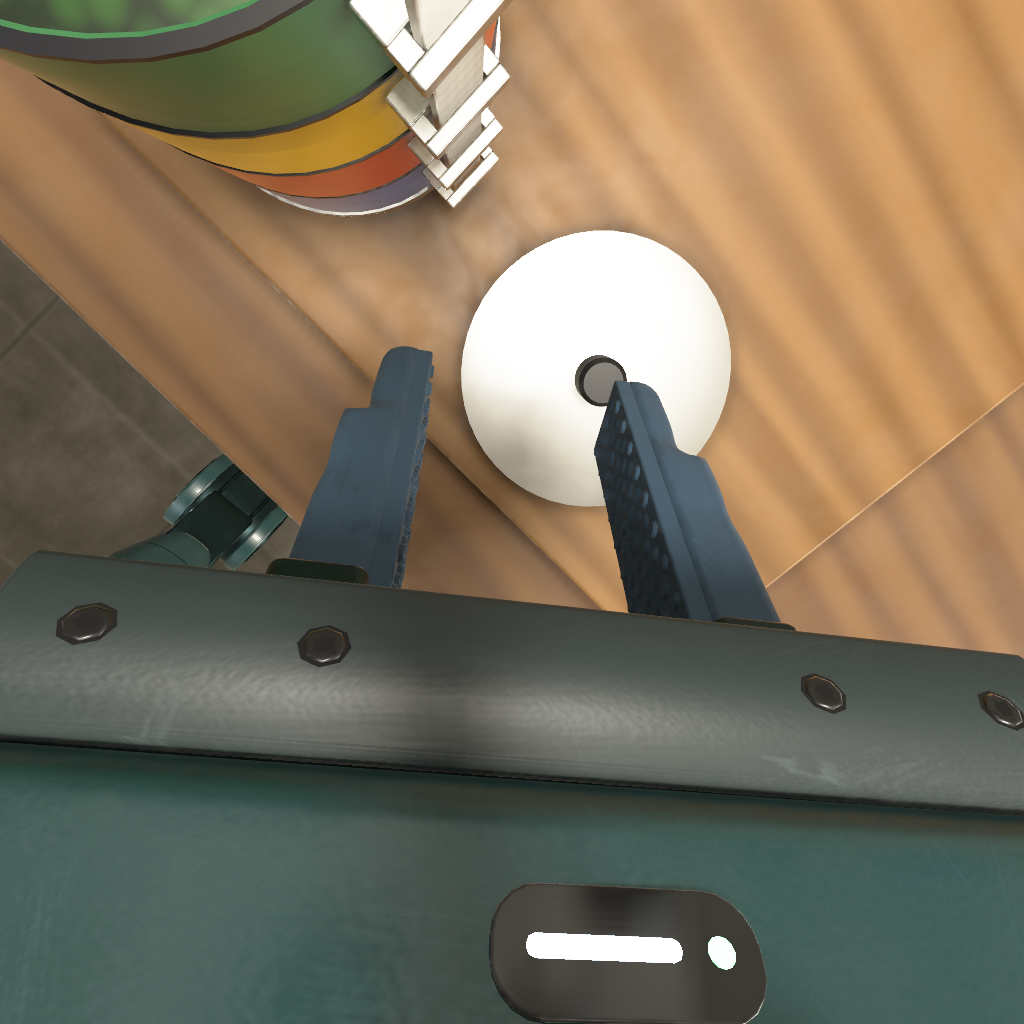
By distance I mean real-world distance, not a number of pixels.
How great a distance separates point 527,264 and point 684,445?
11.4 centimetres

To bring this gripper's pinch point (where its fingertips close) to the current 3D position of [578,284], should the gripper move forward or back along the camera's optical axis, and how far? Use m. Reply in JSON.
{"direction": "forward", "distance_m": 0.134}

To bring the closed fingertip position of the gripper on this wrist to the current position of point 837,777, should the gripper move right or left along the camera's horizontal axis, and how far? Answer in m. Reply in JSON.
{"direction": "right", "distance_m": 0.028}

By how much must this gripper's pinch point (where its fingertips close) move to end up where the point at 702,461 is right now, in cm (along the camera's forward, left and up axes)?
(-2.7, -3.6, -1.6)

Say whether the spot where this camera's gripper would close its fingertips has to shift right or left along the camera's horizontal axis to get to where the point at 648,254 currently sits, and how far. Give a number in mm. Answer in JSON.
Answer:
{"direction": "right", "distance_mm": 59}

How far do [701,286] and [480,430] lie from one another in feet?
0.40

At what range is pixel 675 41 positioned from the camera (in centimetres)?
26.4

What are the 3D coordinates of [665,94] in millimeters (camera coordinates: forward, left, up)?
(271, -65, 177)

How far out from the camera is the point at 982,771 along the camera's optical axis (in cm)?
6.2

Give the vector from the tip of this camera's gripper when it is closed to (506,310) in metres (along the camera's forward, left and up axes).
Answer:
(0.136, 0.004, 0.065)

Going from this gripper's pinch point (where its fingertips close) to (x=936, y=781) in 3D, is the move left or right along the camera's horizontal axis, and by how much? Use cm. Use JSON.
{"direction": "right", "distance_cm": 3.8}

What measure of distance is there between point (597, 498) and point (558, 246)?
0.12 metres

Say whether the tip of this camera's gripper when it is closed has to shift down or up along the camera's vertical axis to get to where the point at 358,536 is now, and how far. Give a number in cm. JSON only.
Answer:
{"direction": "down", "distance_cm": 2.9}

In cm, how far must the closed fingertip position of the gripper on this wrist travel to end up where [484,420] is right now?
15.5

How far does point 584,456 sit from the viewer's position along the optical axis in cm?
31.1

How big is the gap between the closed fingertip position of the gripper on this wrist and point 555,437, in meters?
0.16

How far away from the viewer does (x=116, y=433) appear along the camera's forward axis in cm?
116.1

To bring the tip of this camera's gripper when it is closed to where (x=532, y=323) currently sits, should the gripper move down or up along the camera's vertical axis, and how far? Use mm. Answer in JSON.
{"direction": "up", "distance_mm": 60}

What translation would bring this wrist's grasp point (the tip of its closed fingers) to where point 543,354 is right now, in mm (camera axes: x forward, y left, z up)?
(143, -13, 47)

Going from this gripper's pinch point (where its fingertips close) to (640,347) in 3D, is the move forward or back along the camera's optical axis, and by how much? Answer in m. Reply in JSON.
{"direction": "forward", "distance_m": 0.145}
